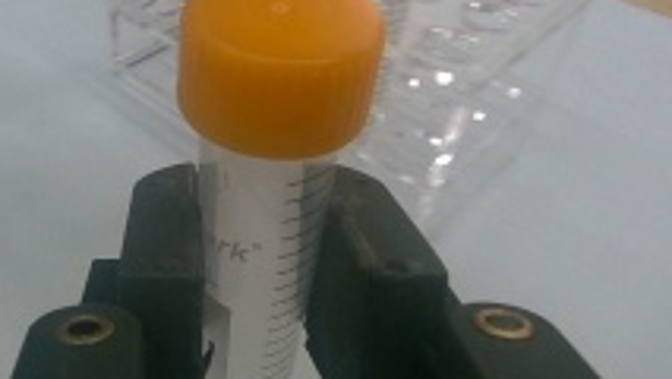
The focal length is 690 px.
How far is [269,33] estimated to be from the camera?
5.9 cm

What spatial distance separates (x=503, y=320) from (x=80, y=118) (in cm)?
22.5

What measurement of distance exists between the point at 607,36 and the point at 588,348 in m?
0.204

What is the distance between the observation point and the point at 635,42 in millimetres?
378

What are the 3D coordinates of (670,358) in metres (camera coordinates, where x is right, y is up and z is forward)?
(0.101, -0.053, 0.231)

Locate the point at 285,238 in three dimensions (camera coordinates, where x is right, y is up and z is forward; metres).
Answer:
(-0.006, -0.005, 0.074)

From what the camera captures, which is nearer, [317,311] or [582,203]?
[317,311]

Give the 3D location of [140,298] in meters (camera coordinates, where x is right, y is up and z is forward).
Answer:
(-0.022, -0.012, 0.073)

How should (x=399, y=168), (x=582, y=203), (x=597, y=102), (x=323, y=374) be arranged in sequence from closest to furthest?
(x=323, y=374) → (x=399, y=168) → (x=582, y=203) → (x=597, y=102)

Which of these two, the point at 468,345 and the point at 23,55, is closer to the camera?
the point at 468,345

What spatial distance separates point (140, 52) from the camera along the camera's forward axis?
300mm

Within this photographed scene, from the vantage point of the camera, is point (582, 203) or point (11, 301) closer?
point (11, 301)

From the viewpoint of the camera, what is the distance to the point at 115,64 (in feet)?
0.960

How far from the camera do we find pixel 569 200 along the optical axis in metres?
0.279

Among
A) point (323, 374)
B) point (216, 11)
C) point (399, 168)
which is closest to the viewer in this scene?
point (216, 11)

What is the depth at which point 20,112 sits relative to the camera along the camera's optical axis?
0.262 meters

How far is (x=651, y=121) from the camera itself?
328 millimetres

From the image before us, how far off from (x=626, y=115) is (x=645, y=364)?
0.137m

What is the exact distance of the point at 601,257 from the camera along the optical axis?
259 millimetres

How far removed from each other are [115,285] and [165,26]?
205 millimetres

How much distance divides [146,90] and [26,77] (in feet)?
0.171

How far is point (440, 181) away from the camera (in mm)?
220
